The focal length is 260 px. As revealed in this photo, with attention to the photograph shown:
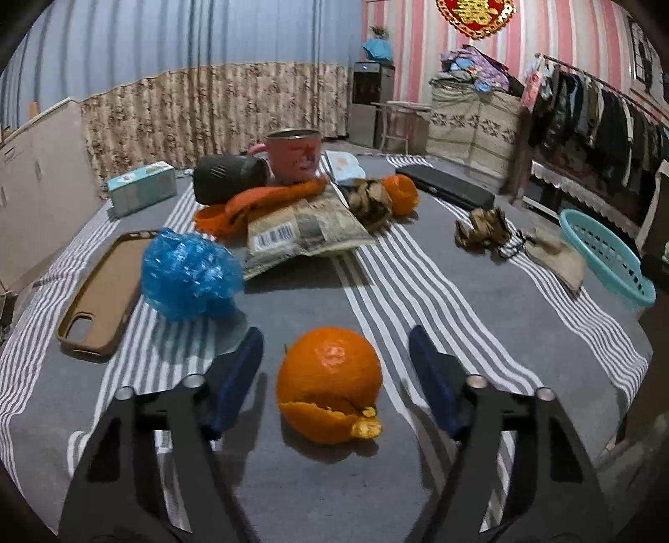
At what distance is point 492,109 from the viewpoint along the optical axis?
1.45 m

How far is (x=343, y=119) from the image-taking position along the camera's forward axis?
2730mm

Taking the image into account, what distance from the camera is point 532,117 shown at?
1.31 m

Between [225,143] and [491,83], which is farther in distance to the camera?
[225,143]

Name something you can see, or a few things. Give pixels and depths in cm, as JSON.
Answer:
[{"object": "striped tabletop", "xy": [418, 293], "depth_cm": 18.1}, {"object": "blue plastic wad", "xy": [190, 274], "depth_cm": 12.5}, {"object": "orange peel", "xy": [330, 384], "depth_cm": 8.6}]

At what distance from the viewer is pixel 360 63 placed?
219.8 centimetres

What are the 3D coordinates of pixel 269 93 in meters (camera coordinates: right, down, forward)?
(-0.634, -1.686, 2.063)

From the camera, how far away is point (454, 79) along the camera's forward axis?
1521 mm

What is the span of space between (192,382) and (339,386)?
50 millimetres

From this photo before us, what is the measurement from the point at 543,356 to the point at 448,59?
2.45m

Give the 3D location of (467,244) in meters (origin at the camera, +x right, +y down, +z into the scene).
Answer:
(0.133, -0.021, 0.233)

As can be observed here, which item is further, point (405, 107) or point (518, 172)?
point (405, 107)

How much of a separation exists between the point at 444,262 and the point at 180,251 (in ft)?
0.67

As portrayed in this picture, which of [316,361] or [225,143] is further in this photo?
[225,143]

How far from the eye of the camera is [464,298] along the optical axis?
178 millimetres

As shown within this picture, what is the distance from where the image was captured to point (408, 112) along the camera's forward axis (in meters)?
2.26

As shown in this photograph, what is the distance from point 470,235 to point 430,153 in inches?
87.13

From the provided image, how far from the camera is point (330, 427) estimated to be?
0.265 ft
